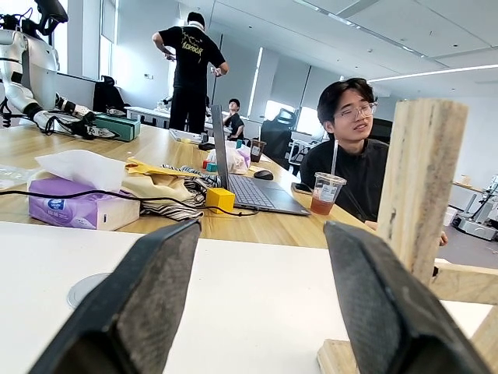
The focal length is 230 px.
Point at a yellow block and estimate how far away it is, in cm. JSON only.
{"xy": [220, 197], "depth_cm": 50.3}
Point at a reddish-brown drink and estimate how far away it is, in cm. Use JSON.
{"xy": [323, 204], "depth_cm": 65.9}
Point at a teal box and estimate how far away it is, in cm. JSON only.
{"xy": [117, 127], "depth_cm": 89.4}
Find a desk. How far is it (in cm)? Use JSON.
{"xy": [256, 225], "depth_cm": 49.2}
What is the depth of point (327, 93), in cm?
94.1
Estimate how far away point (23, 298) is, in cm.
21.5
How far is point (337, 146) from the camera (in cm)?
97.2
